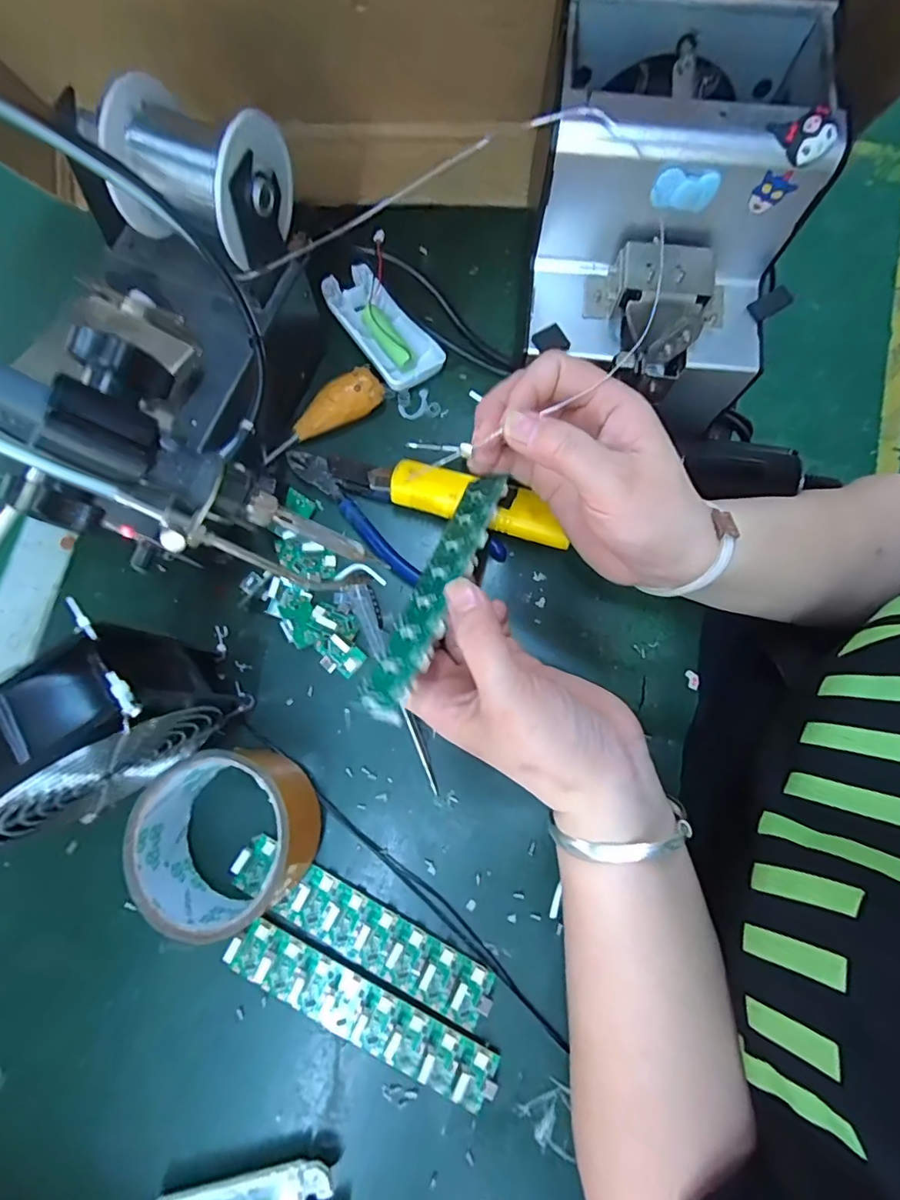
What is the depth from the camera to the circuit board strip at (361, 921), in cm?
29.7
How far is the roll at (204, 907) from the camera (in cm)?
29.1
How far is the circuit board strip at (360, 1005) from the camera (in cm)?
29.0
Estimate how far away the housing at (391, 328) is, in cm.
36.1
